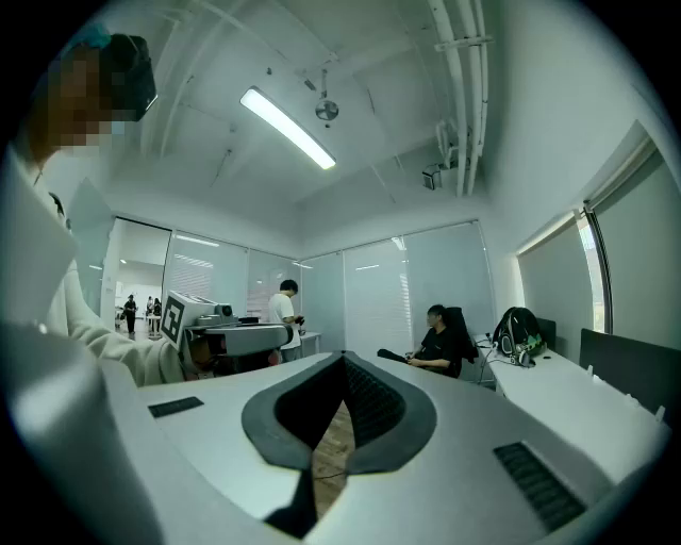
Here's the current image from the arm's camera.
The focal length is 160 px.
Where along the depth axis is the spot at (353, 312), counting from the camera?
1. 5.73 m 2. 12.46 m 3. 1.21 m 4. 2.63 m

4. 2.63 m

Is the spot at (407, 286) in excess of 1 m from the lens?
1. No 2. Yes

2. Yes

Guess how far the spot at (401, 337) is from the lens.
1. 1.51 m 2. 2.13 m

2. 2.13 m

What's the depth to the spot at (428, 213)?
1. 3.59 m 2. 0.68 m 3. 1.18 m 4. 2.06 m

4. 2.06 m

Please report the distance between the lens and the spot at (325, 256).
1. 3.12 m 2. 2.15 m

1. 3.12 m

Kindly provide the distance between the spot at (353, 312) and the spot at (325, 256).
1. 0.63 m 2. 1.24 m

2. 1.24 m

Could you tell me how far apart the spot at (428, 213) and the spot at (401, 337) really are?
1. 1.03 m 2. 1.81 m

2. 1.81 m

